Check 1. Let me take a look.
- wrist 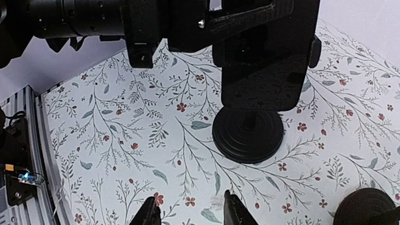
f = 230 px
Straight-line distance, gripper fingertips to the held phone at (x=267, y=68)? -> The Euclidean distance from the gripper fingertips to the held phone at (x=267, y=68) is 119 mm.
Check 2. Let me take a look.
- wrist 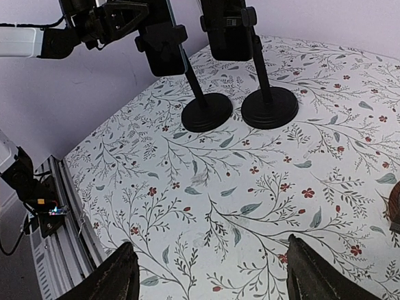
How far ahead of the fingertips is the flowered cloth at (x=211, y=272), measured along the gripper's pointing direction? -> The forward distance from the fingertips along the gripper's axis to the flowered cloth at (x=211, y=272) is 98 mm.
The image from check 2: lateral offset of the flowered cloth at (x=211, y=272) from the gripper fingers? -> The left/right displacement of the flowered cloth at (x=211, y=272) relative to the tool tip is 3 mm right.
